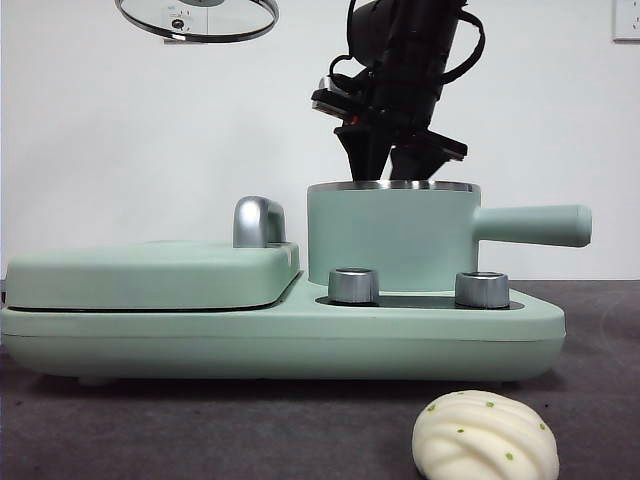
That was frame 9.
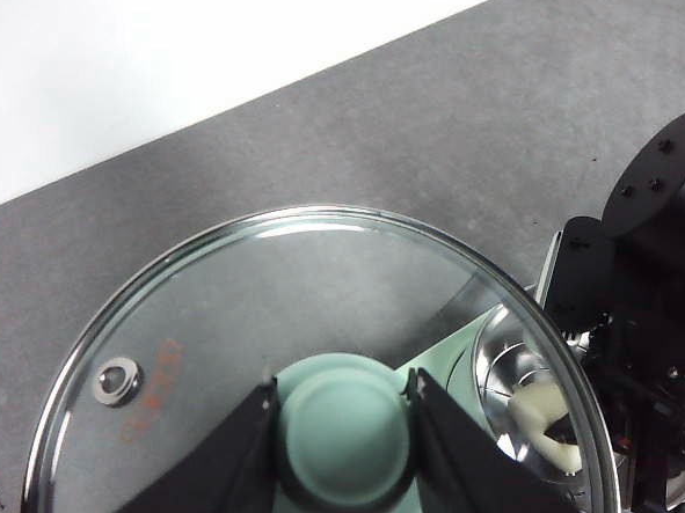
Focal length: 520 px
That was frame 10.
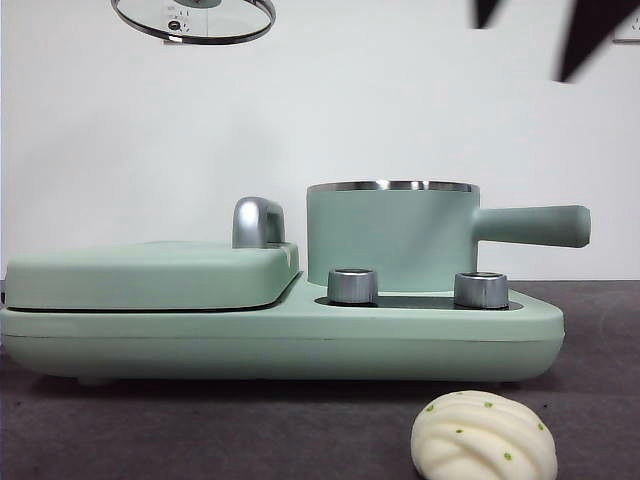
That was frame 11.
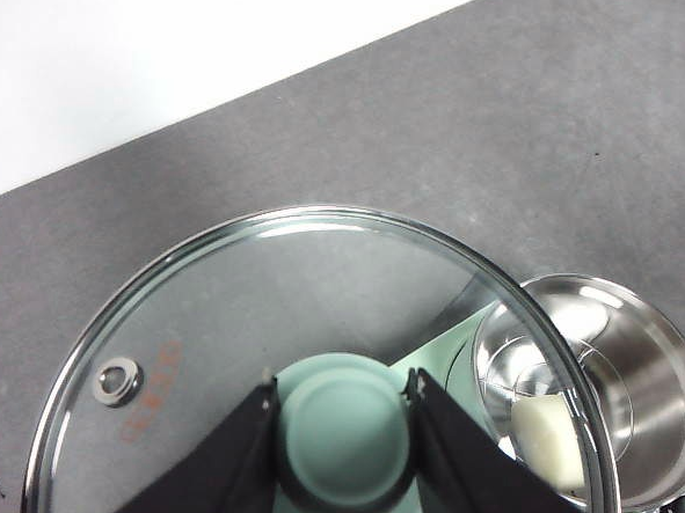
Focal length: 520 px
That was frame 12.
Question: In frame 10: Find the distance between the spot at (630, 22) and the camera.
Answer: 753 mm.

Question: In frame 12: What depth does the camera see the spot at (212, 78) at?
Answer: 587 mm.

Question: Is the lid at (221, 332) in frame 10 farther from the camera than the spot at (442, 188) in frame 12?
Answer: No.

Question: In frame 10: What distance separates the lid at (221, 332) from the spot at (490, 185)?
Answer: 494 mm.

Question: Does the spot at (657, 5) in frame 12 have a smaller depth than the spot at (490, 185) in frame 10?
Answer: No.

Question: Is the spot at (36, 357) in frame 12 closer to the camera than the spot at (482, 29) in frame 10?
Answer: Yes.

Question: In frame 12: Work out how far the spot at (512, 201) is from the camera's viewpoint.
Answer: 581 mm.

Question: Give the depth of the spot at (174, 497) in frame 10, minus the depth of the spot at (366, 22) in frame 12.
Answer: -590 mm.

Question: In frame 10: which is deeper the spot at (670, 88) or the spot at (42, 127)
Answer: The spot at (670, 88).

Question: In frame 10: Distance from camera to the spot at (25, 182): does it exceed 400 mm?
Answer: Yes.

